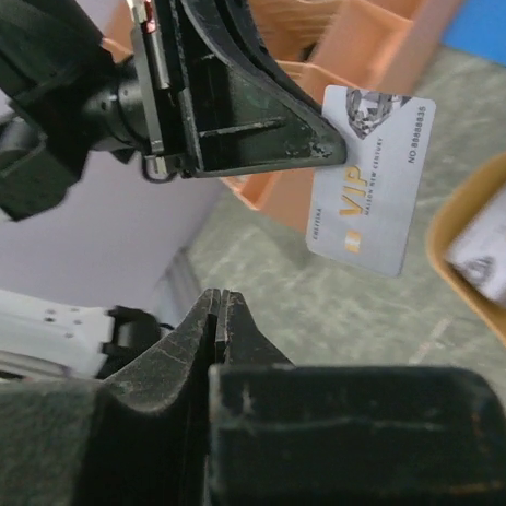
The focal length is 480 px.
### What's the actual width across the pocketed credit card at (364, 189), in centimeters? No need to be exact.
5 centimeters

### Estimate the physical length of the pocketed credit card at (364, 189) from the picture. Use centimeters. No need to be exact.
9 centimeters

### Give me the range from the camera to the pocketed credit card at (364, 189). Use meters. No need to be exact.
0.23 meters

